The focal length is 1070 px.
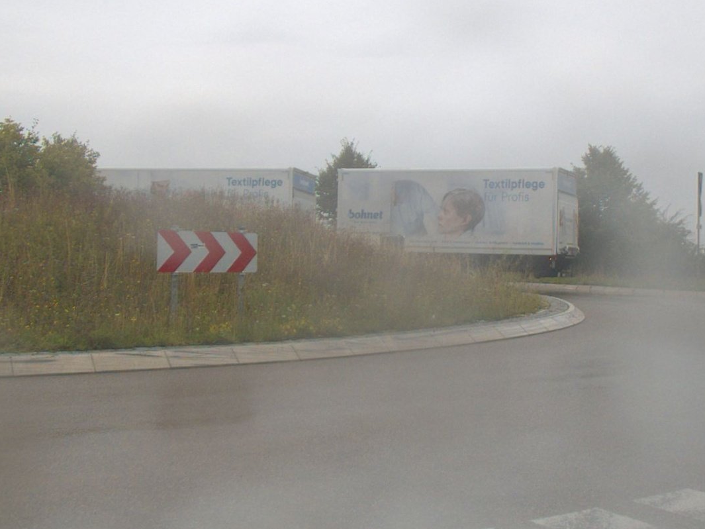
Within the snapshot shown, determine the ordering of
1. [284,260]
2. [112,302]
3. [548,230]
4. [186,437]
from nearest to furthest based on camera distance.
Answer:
[186,437] → [112,302] → [284,260] → [548,230]

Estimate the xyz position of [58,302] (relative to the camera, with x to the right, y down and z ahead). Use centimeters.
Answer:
(-358, 44, 1333)

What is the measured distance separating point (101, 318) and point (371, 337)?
3356 millimetres

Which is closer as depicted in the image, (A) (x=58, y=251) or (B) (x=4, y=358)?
(B) (x=4, y=358)

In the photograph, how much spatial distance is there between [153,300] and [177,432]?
581 cm

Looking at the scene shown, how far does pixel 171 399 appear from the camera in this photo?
9399 millimetres

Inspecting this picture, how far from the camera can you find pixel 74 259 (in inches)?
534

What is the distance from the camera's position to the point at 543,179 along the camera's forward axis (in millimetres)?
31846

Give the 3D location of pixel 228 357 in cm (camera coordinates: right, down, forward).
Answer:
(-134, 96, 1176)

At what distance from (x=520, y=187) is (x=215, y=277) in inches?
769

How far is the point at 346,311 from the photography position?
15.1 m

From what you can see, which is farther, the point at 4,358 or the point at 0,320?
the point at 0,320

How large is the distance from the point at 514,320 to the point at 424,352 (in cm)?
359

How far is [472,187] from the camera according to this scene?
32.8 metres

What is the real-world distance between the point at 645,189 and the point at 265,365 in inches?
1332

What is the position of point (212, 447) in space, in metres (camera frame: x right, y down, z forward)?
(-0.94, 1.19, 7.39)

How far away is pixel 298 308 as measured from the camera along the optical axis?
14.1 metres

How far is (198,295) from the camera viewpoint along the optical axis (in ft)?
45.4

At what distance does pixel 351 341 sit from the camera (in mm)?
12985

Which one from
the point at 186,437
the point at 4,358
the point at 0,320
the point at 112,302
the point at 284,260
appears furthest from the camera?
the point at 284,260

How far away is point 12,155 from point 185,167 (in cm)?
1636

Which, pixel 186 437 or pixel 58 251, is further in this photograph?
pixel 58 251

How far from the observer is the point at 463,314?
1601 cm
